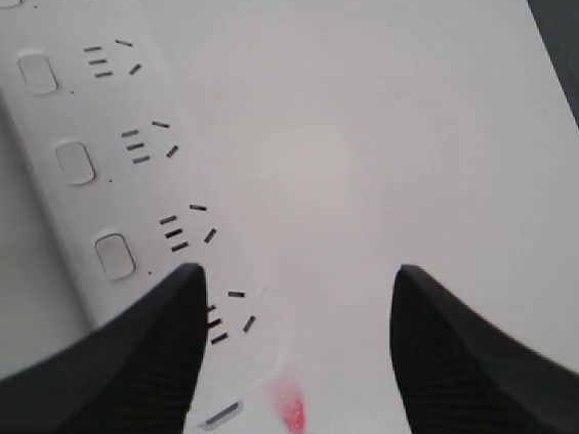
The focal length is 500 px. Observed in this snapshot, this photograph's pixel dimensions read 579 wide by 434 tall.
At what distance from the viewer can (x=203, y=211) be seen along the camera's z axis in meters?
0.230

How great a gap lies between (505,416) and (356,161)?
25.8 centimetres

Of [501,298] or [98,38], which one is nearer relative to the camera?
[98,38]

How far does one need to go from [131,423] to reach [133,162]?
0.542 ft

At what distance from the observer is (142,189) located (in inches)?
8.67

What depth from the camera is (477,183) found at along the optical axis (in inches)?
13.79

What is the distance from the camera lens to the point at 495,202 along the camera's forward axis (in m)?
0.354

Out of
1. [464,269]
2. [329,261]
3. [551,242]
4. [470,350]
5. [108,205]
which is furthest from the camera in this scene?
[551,242]

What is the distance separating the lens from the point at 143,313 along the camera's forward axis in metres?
0.091

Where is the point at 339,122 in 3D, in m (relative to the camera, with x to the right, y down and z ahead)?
(0.032, -0.060, 0.316)

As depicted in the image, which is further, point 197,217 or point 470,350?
point 197,217

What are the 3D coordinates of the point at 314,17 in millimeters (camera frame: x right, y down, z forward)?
(16, -131, 326)

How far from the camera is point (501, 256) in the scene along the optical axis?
0.343 m

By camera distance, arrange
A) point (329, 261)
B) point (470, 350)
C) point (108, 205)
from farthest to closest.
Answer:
point (329, 261), point (108, 205), point (470, 350)

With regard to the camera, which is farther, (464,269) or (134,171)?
(464,269)

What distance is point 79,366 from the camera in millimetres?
73

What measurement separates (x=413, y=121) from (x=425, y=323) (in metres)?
0.266

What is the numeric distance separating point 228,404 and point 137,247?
7.6 cm

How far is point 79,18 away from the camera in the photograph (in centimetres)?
22.8

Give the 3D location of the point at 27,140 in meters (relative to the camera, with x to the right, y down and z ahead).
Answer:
(-0.106, -0.031, 0.207)

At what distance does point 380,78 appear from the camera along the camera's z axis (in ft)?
1.110

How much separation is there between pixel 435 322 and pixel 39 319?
0.622ft

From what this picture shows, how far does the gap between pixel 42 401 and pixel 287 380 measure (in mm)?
213
